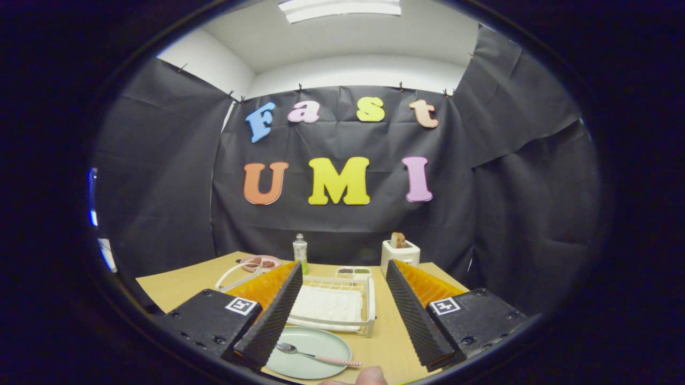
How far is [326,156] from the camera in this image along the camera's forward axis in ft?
3.042

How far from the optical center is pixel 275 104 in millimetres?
984

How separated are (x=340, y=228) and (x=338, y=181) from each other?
287 mm

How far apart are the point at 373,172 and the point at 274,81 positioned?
1310 millimetres

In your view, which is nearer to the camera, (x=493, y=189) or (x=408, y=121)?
(x=493, y=189)

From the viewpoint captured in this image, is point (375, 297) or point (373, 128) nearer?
point (375, 297)

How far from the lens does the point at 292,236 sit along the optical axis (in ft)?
2.903

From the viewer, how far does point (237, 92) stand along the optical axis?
983 mm

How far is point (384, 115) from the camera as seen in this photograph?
93.5 centimetres

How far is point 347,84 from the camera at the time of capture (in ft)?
3.317

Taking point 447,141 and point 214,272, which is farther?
point 447,141

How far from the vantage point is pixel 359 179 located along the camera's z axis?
2.982ft

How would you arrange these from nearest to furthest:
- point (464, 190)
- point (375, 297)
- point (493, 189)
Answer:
1. point (375, 297)
2. point (493, 189)
3. point (464, 190)

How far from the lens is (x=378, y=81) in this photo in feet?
3.294

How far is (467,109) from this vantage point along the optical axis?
0.770 meters

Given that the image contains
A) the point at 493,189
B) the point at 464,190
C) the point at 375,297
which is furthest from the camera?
the point at 464,190

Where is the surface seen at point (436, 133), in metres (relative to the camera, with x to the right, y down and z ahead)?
(0.551, -0.453, 0.897)

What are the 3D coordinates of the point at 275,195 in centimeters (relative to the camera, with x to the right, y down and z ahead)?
(-40.2, -0.7, 91.2)

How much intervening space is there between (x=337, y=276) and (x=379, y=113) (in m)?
1.046

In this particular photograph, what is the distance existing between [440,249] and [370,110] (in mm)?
1046

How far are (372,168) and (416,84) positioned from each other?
3.067 feet

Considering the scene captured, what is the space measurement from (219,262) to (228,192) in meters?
0.502

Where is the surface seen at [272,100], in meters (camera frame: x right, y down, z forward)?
(-0.560, -0.824, 0.989)
